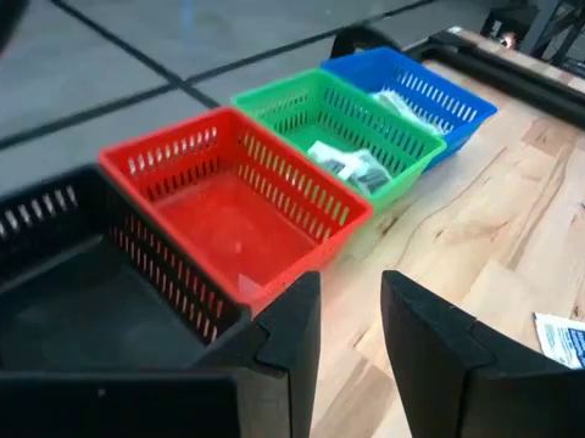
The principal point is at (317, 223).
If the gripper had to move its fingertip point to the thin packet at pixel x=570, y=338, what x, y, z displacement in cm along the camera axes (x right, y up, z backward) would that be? (17.4, -6.5, -17.4)
